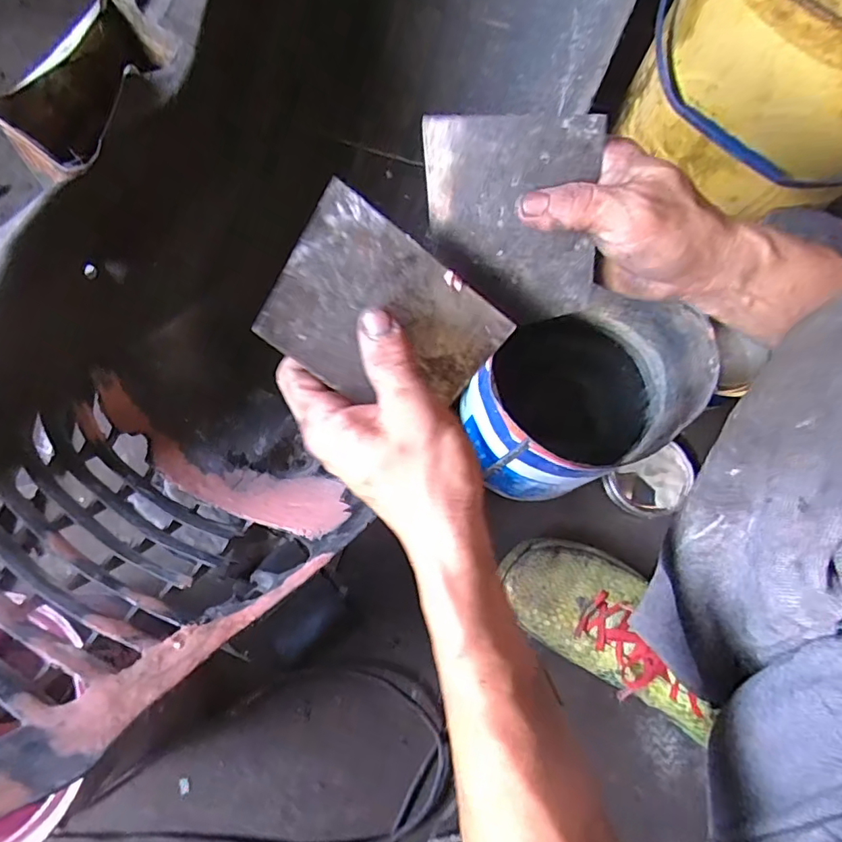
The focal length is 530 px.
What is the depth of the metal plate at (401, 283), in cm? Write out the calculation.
Opposite edges: (291, 250), (464, 389)
Physical span ≈ 11.3 cm
Span in pixels = √((464 − 291)² + (389 − 250)²) = 222 px
Depth = focal length × physical span ÷ span in pixels = 530 × 11.3 ÷ 222 = 27.0 cm
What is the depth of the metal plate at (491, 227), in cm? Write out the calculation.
Opposite edges: (518, 115), (518, 323)
Physical span ≈ 11.3 cm
Span in pixels = 323 − 115 = 208 px
Depth = focal length × physical span ÷ span in pixels = 530 × 11.3 ÷ 208 = 28.8 cm
